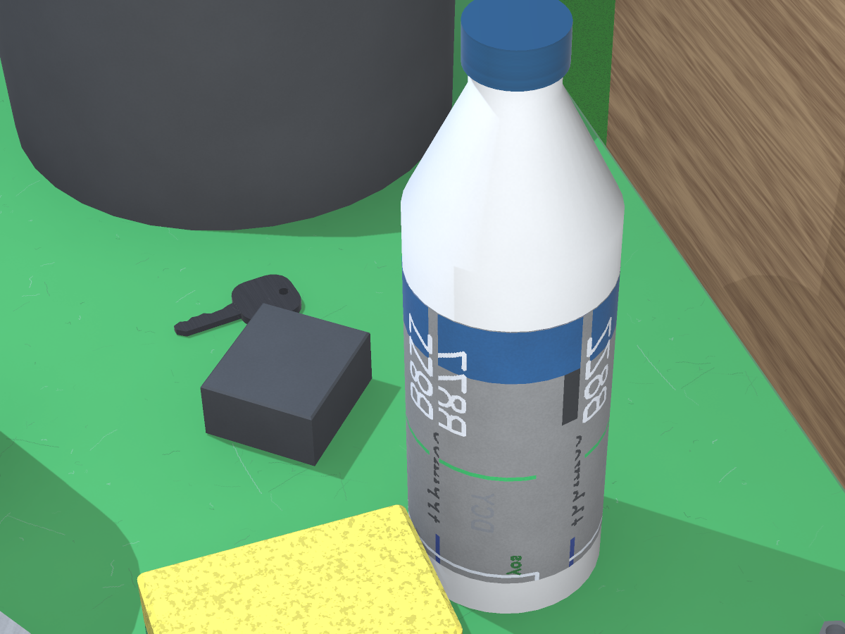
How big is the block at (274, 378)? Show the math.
True size ~ 5.2 cm
Opposite edges: (219, 361), (355, 403)
Size in pixels = sqrt((355 - 219)**2 + (403 - 361)**2) = 142 px
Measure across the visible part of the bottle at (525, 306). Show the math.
True size ~ 6.3 cm
Opposite edges: (403, 306), (617, 306)
Size in pixels = 617 - 403 = 214 px
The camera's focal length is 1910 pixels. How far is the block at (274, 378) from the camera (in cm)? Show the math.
Distance from the camera = focal length * true size / size in pixels = 1910 * 5.2 / 142 = 69.9 cm
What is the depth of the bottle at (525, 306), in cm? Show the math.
Distance from the camera = focal length * true size / size in pixels = 1910 * 6.3 / 214 = 56.2 cm
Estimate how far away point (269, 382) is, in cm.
67.2
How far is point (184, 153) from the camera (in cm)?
74.9
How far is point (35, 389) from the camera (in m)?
0.706
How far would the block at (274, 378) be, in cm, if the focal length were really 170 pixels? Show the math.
Distance from the camera = focal length * true size / size in pixels = 170 * 5.2 / 142 = 6.2 cm
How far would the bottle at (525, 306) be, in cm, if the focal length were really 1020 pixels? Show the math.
Distance from the camera = focal length * true size / size in pixels = 1020 * 6.3 / 214 = 30.0 cm
